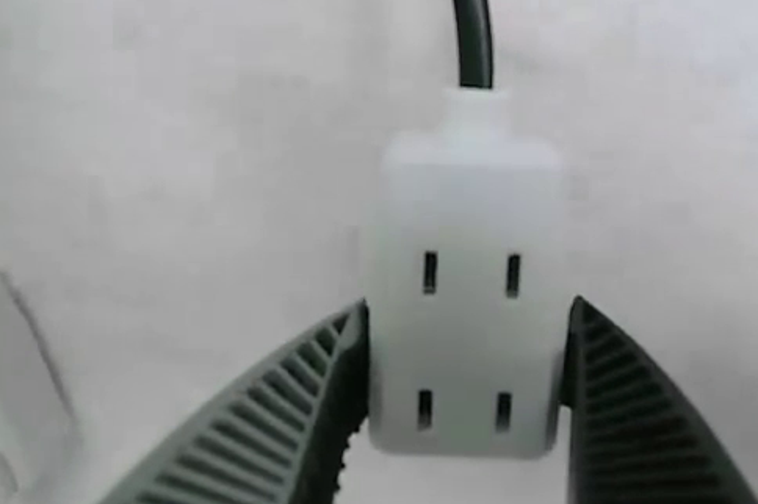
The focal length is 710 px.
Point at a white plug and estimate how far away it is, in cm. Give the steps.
Position in the image: (467, 290)
Edge pixels: (467, 90), (467, 454)
Size in pixels = 454 − 90 = 364 px
Physical size ≈ 5.9 cm
Distance = focal length × physical size ÷ size in pixels = 710 × 5.9 ÷ 364 = 11.5 cm
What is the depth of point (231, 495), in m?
0.085
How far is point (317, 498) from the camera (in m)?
0.093
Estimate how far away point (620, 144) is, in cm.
14.3
